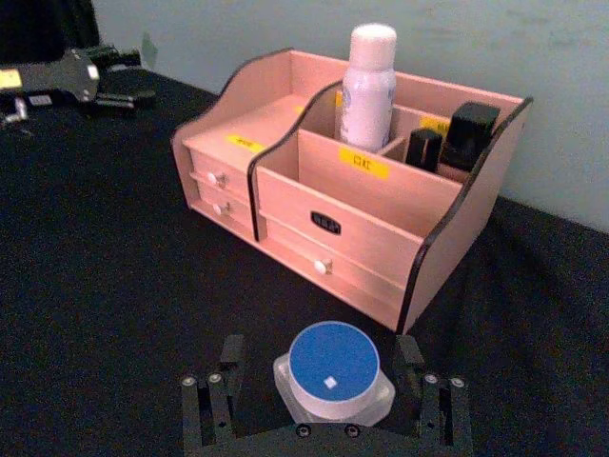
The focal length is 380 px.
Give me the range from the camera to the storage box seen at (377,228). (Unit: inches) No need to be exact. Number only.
11
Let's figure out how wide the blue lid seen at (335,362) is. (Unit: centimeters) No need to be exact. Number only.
5
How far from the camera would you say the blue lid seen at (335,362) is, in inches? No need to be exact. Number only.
9
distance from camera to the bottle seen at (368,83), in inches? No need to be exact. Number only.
12
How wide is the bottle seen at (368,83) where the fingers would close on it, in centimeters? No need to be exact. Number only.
4
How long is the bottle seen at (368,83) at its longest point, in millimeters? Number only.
97
